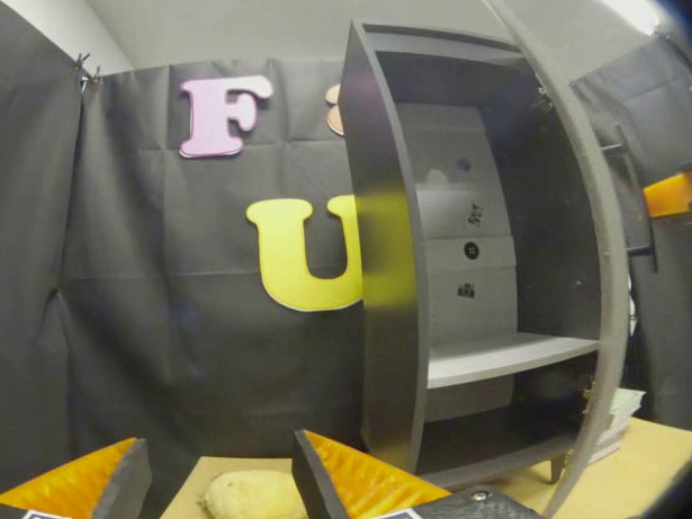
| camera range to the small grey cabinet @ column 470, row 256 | 80 cm |
